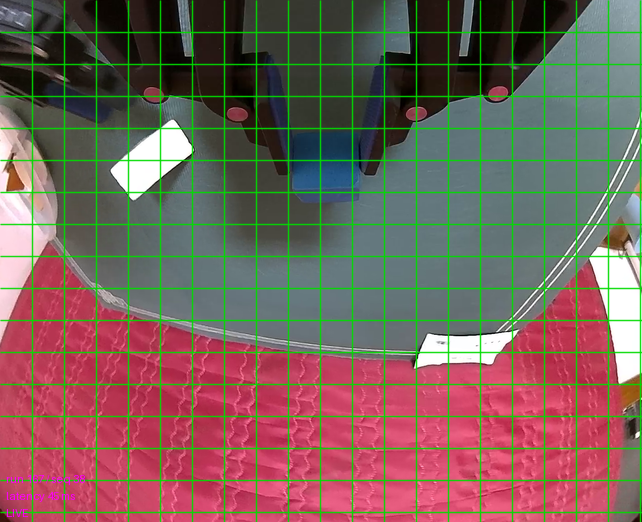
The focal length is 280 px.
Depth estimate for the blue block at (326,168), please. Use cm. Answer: Roughly 12.1cm from the viewpoint.
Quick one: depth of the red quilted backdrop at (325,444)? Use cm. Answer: Estimated at 36.2cm.
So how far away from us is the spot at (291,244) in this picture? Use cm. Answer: The camera is 24.3cm from the spot at (291,244).
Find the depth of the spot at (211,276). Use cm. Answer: Depth: 30.3cm.
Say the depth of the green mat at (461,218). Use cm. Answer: 19.4cm from the camera.
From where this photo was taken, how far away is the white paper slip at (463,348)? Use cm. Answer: 36.6cm or so.
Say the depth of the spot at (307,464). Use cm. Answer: Roughly 34.5cm.
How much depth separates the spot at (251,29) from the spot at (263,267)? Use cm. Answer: My estimate is 16.8cm.
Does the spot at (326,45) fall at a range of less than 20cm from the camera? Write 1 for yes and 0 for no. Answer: 1
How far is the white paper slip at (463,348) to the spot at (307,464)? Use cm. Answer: They're about 29.4cm apart.
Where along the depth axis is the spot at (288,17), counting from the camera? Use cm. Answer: I'd say 10.2cm.
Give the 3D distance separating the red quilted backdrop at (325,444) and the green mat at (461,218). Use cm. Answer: Close to 37.2cm.
